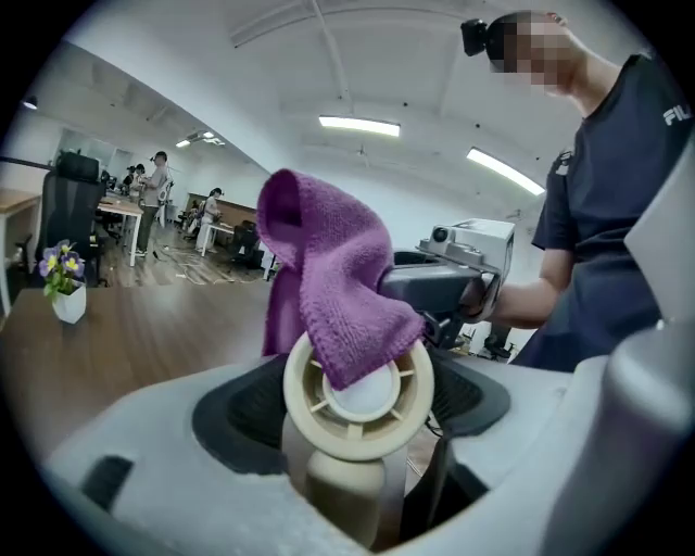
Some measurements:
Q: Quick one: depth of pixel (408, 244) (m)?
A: 3.220 m or so.
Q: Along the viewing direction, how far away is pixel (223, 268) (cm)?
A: I'd estimate 275.0 cm.
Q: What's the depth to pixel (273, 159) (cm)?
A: Roughly 275.7 cm from the viewpoint.
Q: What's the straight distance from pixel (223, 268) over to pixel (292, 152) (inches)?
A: It's about 116.8 in.
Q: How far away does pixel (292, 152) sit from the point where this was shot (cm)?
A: Roughly 313.3 cm.
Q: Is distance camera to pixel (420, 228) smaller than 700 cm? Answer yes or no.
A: Yes
